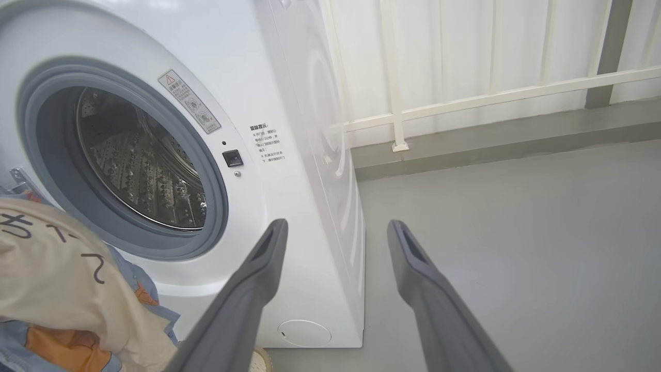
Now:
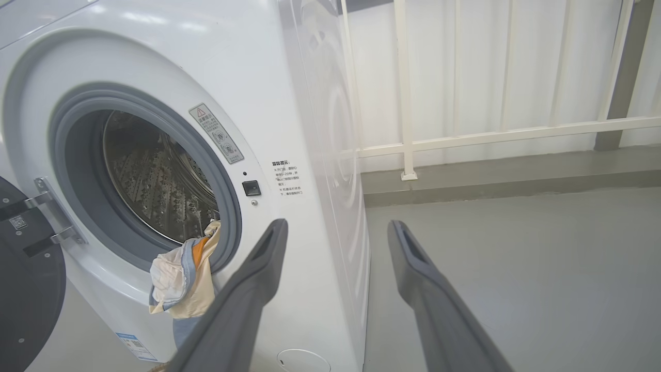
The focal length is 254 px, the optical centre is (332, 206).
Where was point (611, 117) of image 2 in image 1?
[601, 72]
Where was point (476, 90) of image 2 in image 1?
[464, 52]
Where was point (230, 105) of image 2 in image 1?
[199, 67]
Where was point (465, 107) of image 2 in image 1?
[454, 71]
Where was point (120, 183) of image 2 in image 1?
[102, 169]
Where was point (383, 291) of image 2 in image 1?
[380, 261]
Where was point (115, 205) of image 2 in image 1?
[99, 193]
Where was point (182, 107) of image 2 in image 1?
[150, 76]
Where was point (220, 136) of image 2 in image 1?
[193, 104]
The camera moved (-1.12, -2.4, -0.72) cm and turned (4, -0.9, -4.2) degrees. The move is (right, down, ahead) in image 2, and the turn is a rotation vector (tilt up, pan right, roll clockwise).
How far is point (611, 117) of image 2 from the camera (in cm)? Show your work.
Match in image 1: (601, 72)
Lens distortion: too large to triangulate
Depth by eye ≈ 98.4 cm
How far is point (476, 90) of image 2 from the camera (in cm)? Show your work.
Match in image 1: (464, 52)
Lens distortion: small
With the camera's turn undone = (464, 52) rotated by (-4, 0.9, 4.2) degrees = (474, 84)
Shift in y = 84 − 90 = -6 px, too small to triangulate
Depth by eye ≈ 104.3 cm
